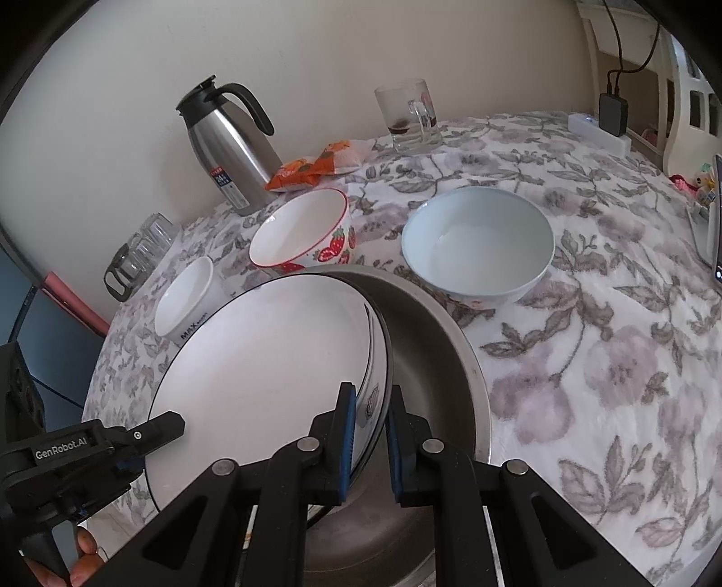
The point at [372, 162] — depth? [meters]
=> About 0.392 m.
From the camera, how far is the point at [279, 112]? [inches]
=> The camera is 16.9 in from the point at [279, 112].
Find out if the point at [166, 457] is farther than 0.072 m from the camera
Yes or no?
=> Yes.
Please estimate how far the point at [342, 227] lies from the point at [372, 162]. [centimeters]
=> Around 23.0 cm, point to point.
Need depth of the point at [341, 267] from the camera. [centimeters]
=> Approximately 19.7 cm.
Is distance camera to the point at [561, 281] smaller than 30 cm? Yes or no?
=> Yes.
